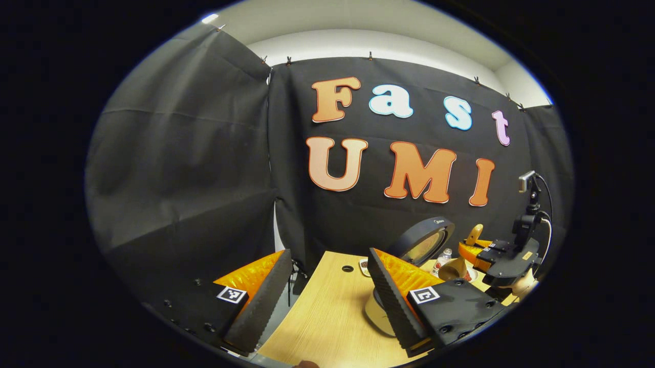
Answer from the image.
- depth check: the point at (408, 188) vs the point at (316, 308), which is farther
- The point at (408, 188), I'd say.
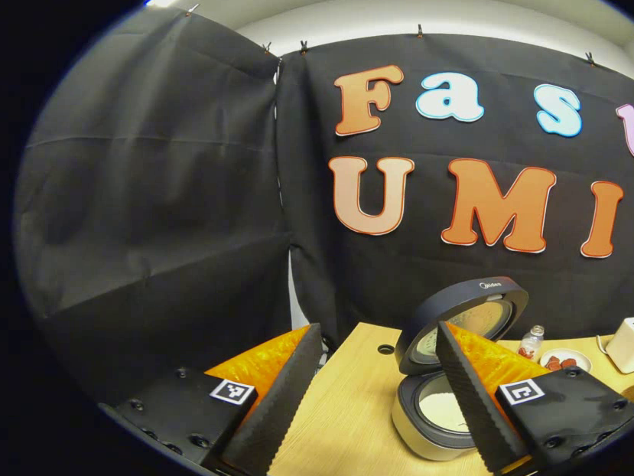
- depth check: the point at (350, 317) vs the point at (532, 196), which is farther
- The point at (350, 317), I'd say.
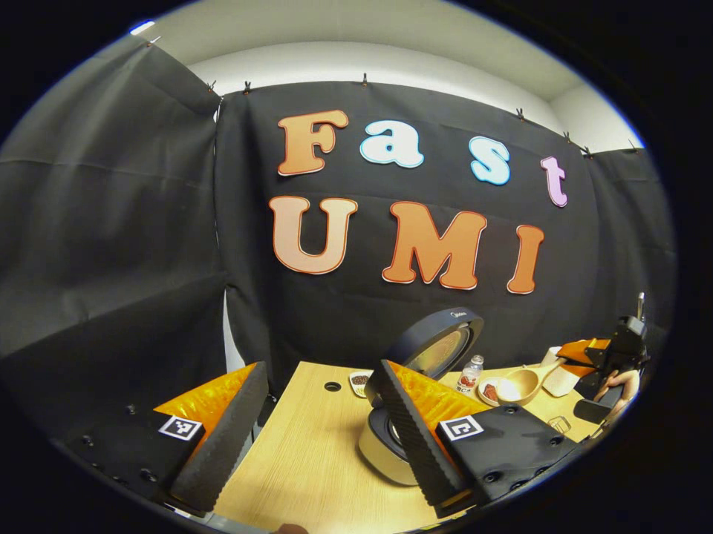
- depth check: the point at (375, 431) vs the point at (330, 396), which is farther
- The point at (330, 396), I'd say.
